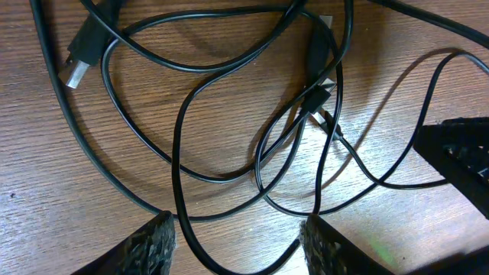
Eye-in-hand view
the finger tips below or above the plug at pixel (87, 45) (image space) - below
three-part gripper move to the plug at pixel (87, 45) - 0.070 m to the left, 0.061 m up, 0.047 m forward
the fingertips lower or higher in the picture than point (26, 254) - higher
